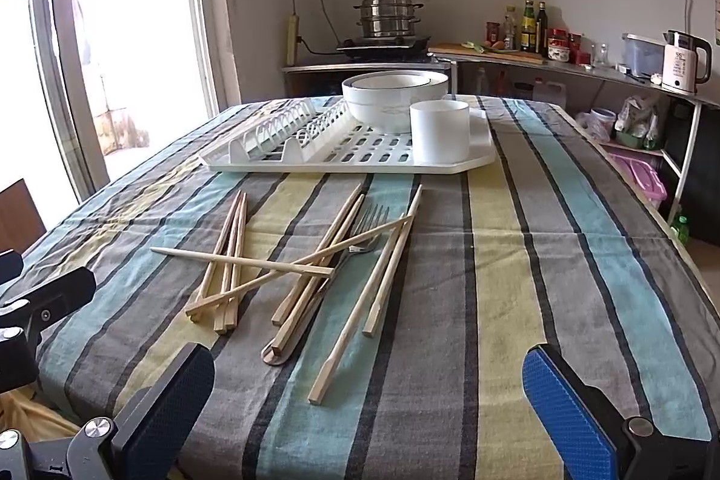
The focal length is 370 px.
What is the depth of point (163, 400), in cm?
7.6
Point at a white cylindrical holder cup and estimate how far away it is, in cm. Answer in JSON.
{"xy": [440, 124], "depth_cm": 37.6}
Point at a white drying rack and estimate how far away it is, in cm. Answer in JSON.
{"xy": [349, 143], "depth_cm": 49.5}
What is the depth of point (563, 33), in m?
1.31
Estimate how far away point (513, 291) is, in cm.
24.4
